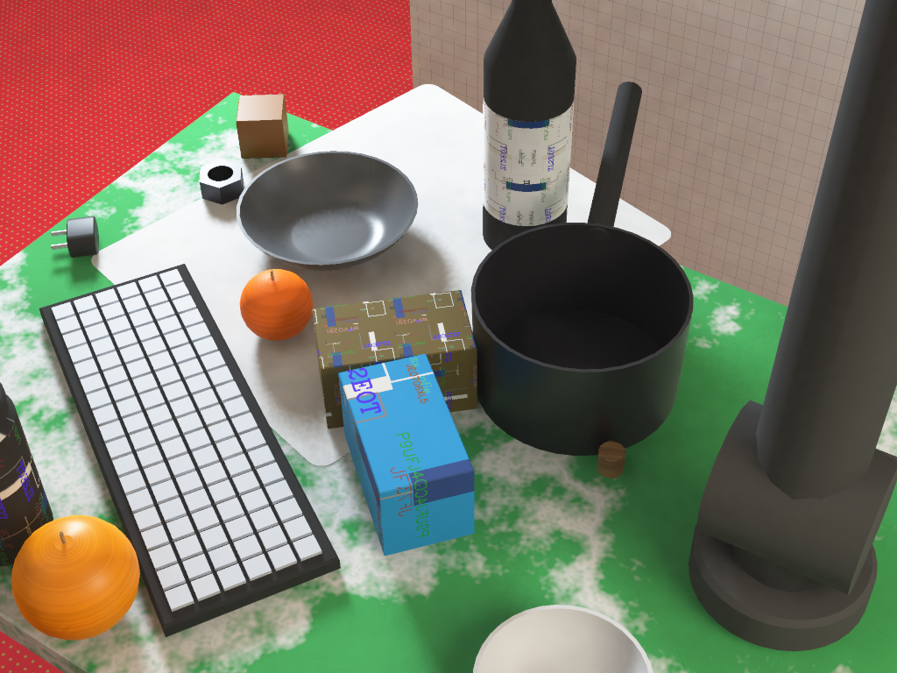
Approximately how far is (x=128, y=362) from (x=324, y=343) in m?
0.178

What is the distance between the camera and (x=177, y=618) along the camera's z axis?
91.3 cm

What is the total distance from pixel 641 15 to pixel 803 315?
77.6cm

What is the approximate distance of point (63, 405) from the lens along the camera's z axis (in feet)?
3.534

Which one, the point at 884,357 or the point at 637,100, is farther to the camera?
the point at 637,100

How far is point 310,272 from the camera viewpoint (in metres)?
1.188

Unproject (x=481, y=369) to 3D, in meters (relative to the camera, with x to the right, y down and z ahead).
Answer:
(0.026, 0.026, 1.037)

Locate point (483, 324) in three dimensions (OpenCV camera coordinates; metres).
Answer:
(0.027, -0.009, 1.000)

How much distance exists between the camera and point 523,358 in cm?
97.3

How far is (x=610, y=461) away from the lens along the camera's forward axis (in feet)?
3.282

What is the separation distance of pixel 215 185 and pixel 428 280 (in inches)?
9.12

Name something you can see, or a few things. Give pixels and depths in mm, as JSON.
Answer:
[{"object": "nut", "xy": [221, 181], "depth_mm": 1251}, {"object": "cylinder", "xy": [610, 459], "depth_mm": 1001}]

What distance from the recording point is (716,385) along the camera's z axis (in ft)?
3.553

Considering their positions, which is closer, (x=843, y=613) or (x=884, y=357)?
(x=884, y=357)

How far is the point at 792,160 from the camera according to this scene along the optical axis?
1.473 meters

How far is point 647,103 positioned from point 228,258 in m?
0.578

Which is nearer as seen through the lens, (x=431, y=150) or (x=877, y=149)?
(x=877, y=149)

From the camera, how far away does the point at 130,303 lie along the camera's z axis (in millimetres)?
1137
